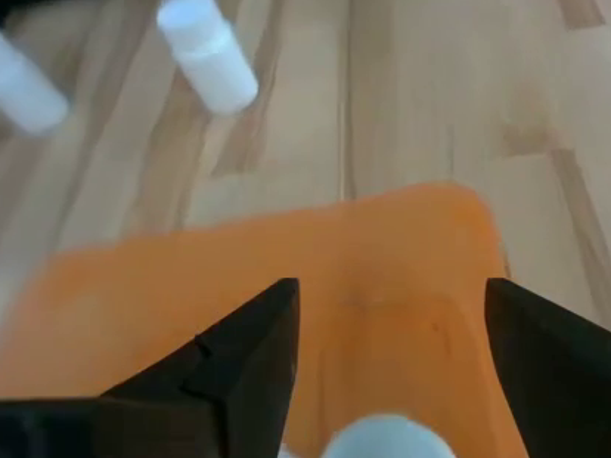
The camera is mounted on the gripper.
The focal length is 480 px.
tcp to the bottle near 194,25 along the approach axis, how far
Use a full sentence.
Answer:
Moving straight along its axis, the tool tip reaches the level of the bottle near 194,25 after 21.1 centimetres.
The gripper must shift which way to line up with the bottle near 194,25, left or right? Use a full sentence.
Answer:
To grasp the bottle near 194,25, the jaws have to slide left.
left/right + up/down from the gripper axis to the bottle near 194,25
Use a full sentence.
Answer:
The sideways and vertical offset from the gripper's axis to the bottle near 194,25 is 10.7 centimetres left and 6.6 centimetres up.
